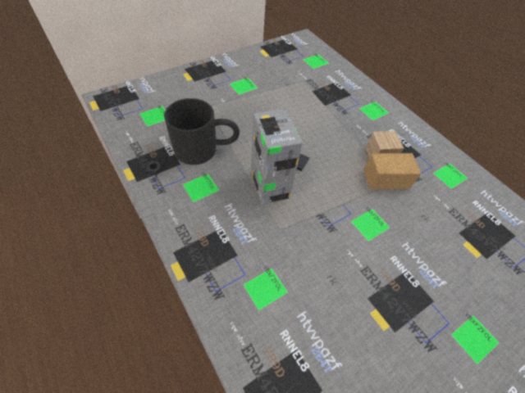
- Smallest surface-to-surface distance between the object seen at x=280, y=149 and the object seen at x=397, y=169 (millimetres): 128 millimeters
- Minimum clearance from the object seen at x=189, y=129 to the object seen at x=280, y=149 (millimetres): 46 millimeters
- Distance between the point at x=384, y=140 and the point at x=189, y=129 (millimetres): 315 millimeters
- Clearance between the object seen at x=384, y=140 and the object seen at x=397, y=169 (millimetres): 9 millimeters
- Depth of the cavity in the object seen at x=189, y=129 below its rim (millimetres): 66 millimeters
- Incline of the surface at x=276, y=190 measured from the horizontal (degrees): 90 degrees
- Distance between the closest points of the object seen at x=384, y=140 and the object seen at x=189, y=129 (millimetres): 214 millimeters
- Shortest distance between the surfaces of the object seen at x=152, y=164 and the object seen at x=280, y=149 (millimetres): 138 millimeters
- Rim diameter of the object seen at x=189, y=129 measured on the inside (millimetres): 66 millimeters
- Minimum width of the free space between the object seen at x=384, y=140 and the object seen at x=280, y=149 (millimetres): 154 millimeters
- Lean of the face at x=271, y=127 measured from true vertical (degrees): 90 degrees
